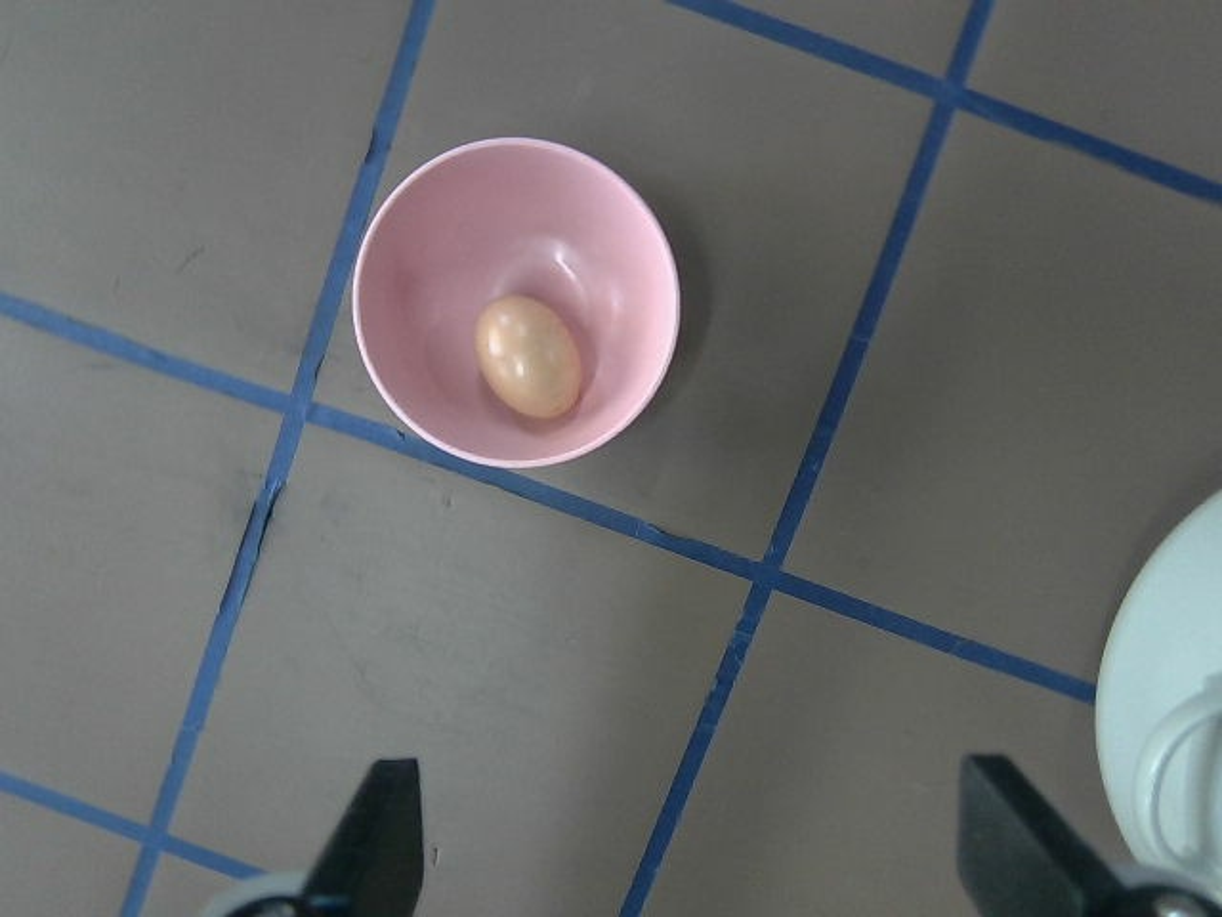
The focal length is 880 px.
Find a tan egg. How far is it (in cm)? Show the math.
Pixel: (524, 342)
Opposite edges: (527, 297), (527, 415)
Size in the image = 415 - 297 = 118 px
Actual size ≈ 5.2 cm
Distance = focal length · actual size / size in the image = 880 · 5.2 / 118 = 38.8 cm
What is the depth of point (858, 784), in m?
0.437
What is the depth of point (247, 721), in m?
0.442
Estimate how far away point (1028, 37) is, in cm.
39.7
